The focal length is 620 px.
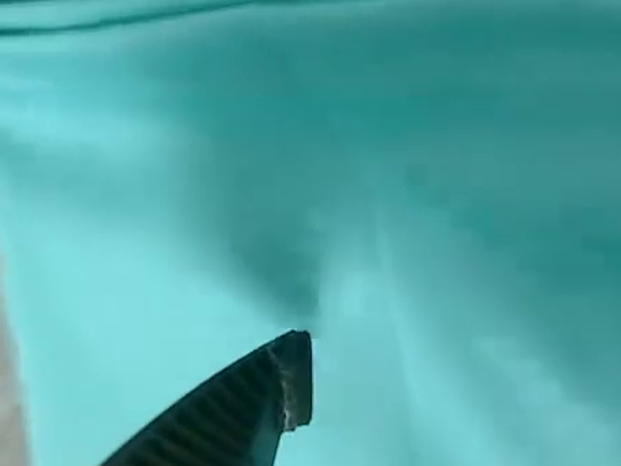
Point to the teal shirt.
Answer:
(450,170)

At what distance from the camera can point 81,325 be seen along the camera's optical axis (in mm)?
150

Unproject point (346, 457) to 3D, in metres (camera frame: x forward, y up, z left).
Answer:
(0.147, -0.054, -0.009)

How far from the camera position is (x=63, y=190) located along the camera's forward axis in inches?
5.55

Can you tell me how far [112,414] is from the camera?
0.16m

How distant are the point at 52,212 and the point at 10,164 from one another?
1.3cm

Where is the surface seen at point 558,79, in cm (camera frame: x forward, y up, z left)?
(11.6, 2.9, -4.7)

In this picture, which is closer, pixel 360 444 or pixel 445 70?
pixel 445 70

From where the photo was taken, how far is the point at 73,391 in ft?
0.51

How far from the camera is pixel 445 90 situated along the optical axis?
4.75 inches

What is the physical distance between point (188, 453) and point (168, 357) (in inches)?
2.16

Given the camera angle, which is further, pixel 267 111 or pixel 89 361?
pixel 89 361

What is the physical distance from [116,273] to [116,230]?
10mm

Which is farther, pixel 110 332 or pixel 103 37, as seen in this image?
pixel 110 332

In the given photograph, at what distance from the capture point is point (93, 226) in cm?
14.2

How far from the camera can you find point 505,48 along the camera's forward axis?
11.6 cm

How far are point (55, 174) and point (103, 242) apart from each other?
0.058ft

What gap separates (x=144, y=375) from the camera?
15.0cm
